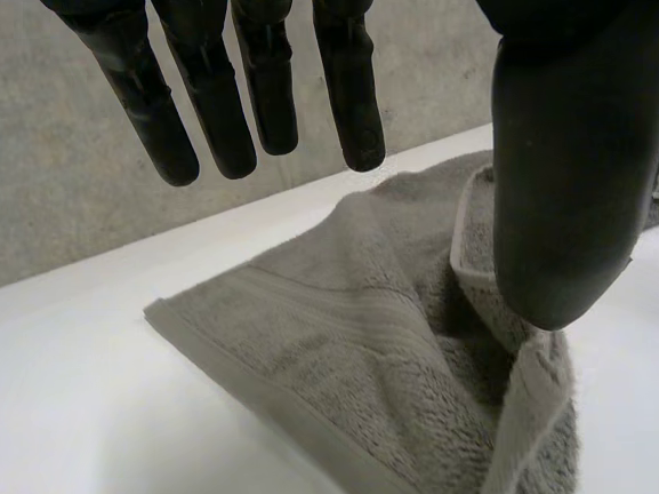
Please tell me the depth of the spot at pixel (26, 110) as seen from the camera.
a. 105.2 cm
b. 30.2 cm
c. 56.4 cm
c
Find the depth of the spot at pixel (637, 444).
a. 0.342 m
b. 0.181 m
b
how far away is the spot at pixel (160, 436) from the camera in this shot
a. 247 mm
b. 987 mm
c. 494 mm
a
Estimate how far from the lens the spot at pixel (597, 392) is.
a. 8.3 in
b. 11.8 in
a
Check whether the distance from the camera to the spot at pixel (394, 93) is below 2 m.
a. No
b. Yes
b
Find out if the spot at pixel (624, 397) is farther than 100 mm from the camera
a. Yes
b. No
a
